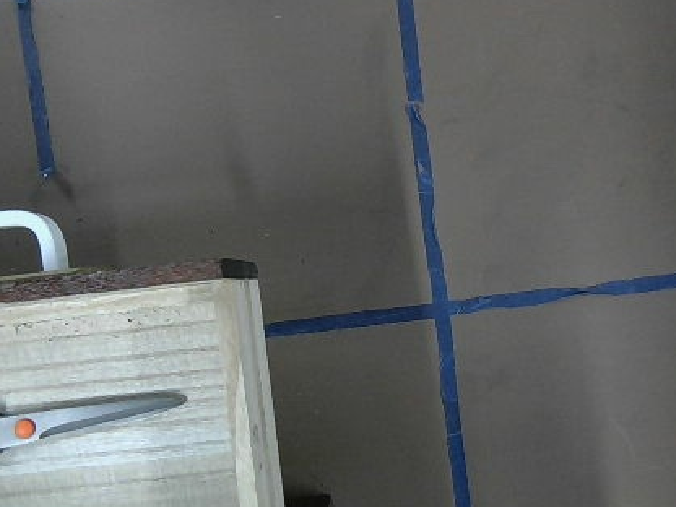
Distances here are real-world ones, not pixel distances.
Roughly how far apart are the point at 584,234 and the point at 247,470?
0.901ft

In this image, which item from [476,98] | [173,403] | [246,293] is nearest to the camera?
[246,293]

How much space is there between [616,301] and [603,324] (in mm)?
17

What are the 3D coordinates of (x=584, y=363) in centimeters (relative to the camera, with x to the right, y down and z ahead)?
(16.2, 7.2, 48.9)

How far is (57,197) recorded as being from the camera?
50.4cm

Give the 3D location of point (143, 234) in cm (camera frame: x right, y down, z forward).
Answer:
(-12.7, -1.2, 50.2)

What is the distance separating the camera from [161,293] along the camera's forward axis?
32.7cm

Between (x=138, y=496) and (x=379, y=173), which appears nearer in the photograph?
(x=138, y=496)

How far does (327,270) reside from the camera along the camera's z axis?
1.628 feet

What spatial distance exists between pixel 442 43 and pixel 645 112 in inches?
5.38

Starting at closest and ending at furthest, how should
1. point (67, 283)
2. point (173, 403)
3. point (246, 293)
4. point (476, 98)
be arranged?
1. point (67, 283)
2. point (246, 293)
3. point (173, 403)
4. point (476, 98)

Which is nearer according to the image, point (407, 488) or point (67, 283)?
point (67, 283)

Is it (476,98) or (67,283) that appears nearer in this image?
(67,283)

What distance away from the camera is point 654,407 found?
1.598 ft

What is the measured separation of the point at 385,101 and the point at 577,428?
24.8 centimetres

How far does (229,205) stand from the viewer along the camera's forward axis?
49.8 cm

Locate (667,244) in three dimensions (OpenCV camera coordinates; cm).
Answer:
(21.3, -0.6, 48.2)

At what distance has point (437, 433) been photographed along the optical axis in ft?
1.63

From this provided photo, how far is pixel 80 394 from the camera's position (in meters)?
0.39

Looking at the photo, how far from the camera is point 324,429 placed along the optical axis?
501 millimetres

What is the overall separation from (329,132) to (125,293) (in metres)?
0.21

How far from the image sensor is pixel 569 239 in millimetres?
486

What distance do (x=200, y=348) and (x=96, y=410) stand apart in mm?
62
